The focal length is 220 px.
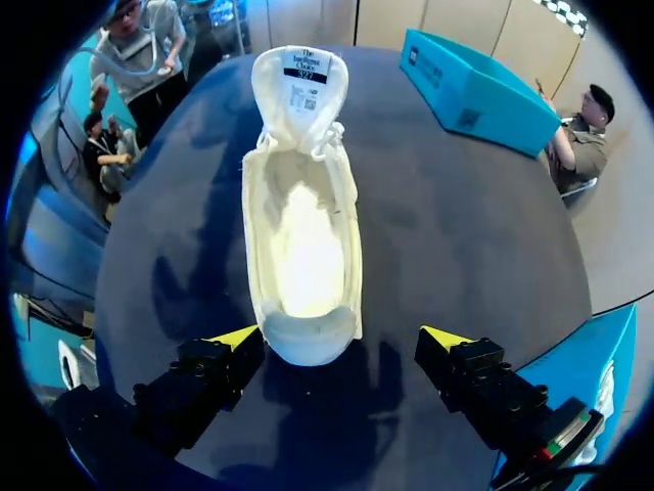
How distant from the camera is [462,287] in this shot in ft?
0.710

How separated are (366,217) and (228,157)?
0.231m

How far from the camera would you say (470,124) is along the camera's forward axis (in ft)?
0.972

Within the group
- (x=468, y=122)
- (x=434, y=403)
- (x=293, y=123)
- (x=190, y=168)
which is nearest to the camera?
(x=293, y=123)

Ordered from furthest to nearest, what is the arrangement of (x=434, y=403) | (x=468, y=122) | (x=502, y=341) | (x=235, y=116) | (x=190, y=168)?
1. (x=235, y=116)
2. (x=468, y=122)
3. (x=190, y=168)
4. (x=502, y=341)
5. (x=434, y=403)

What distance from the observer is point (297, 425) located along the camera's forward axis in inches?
6.27

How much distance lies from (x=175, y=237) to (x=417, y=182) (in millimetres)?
334

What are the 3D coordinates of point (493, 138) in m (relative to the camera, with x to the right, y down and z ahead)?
(0.312, -0.233, 0.317)

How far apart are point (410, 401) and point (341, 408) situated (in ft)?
0.228

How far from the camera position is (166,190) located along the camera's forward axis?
0.252 meters

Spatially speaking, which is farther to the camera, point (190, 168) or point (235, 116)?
point (235, 116)

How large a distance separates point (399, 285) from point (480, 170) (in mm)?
256

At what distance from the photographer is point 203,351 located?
0.065m

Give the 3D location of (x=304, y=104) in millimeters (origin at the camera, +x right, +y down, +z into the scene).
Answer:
(-28, -110, 133)

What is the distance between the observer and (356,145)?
287mm

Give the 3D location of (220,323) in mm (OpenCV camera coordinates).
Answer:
(-128, 76, 192)

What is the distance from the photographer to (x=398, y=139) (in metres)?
0.298

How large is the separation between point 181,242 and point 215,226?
55mm

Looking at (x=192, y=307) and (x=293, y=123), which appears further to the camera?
(x=192, y=307)

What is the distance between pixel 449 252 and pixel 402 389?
16.1 cm

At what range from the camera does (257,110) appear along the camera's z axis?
1.063 feet

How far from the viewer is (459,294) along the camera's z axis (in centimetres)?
21.4

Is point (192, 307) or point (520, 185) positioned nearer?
point (192, 307)
